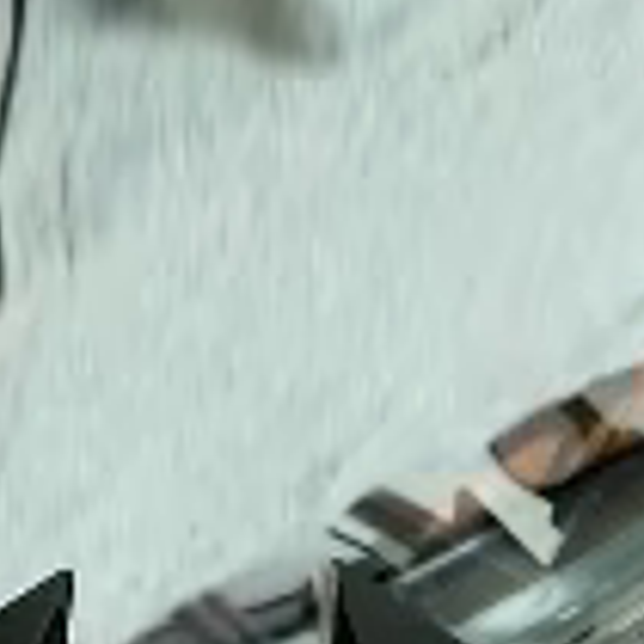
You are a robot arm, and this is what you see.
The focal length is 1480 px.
Estimate how far point (616, 64) lies from point (352, 174) in the physical scene. A rough figure will do. Don't use digits. Answer: Nine centimetres
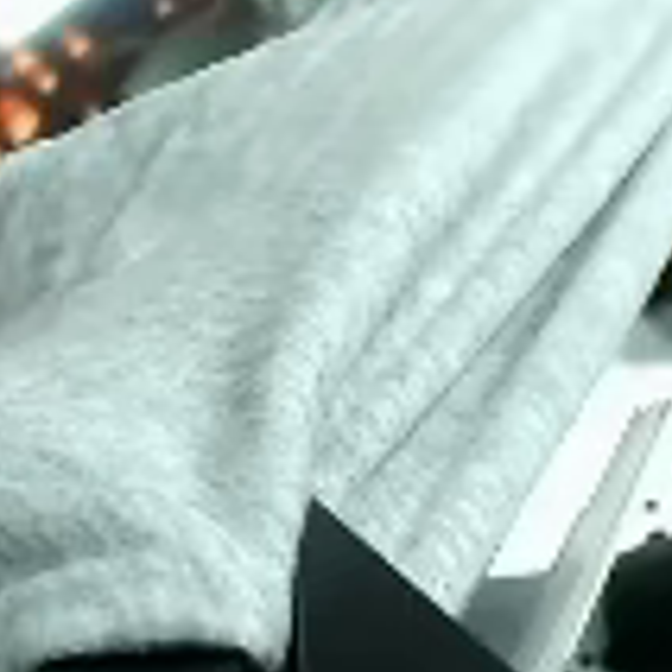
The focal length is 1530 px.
Estimate how far point (218, 28) lies from point (592, 662) in the physical scene. A rough figure will do. Don't use digits. Answer: Forty centimetres
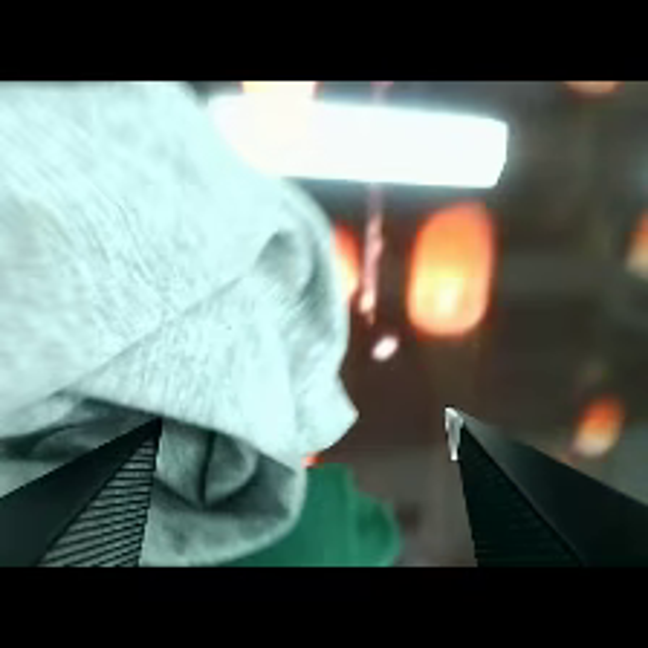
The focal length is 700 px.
Estimate how far point (594, 420) lies from point (475, 99) in the physical scene. A rough figure will do. Don't use digits. Answer: Fifteen centimetres
